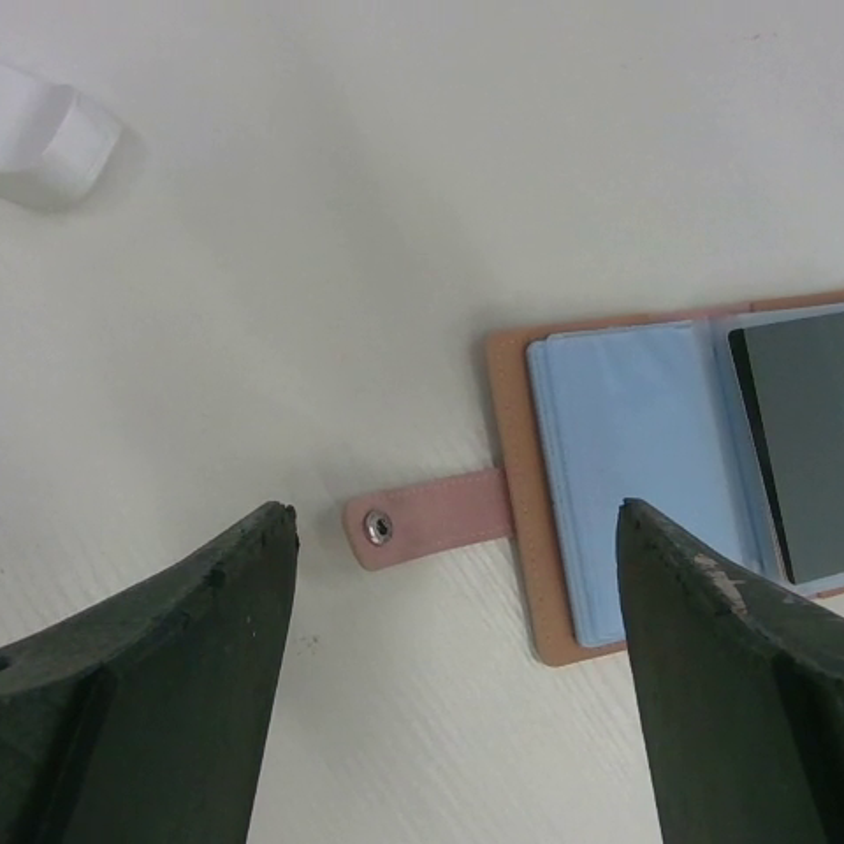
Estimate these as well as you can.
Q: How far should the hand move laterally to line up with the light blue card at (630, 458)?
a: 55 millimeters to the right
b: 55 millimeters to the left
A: a
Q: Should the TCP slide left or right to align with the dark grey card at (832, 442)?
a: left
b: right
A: b
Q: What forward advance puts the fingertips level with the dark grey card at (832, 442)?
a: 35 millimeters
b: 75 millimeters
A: b
